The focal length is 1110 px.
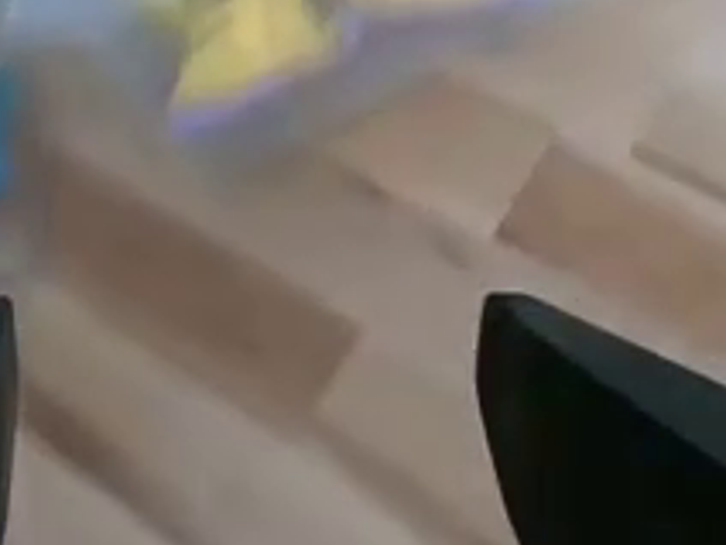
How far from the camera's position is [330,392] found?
350 mm

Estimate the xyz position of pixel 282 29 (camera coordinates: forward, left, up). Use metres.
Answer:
(0.347, 0.026, 0.077)

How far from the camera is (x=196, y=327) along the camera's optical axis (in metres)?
0.361

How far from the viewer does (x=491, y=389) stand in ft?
0.354

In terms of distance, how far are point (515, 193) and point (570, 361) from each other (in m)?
0.273

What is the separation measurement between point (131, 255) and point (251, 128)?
59 millimetres

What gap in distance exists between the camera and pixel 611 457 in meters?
0.087

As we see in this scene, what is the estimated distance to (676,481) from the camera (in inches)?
3.11

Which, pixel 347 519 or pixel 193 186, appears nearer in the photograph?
pixel 347 519

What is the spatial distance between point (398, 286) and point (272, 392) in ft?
0.169

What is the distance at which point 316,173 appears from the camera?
0.372 meters

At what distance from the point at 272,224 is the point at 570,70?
10.8cm

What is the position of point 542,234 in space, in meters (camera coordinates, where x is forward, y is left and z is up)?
(0.356, -0.053, 0.012)

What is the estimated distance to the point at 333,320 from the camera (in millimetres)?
356

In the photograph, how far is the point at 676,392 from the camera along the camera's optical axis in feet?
0.292

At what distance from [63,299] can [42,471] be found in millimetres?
57

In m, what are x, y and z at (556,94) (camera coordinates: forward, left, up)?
(0.370, -0.061, 0.058)

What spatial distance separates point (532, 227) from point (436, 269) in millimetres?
32

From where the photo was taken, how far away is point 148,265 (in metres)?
0.370

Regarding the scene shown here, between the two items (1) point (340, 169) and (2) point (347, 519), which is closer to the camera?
(2) point (347, 519)
